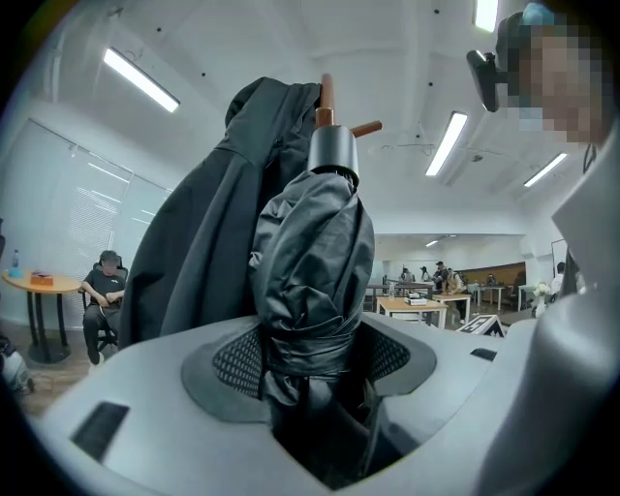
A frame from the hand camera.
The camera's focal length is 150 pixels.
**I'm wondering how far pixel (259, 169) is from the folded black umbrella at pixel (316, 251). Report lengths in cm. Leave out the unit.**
14.2

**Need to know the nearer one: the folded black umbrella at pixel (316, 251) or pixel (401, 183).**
folded black umbrella at pixel (316, 251)

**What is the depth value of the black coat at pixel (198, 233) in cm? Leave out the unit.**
10.1

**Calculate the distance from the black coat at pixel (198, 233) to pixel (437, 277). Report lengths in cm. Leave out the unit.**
458.8

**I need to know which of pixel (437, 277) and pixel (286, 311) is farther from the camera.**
pixel (437, 277)

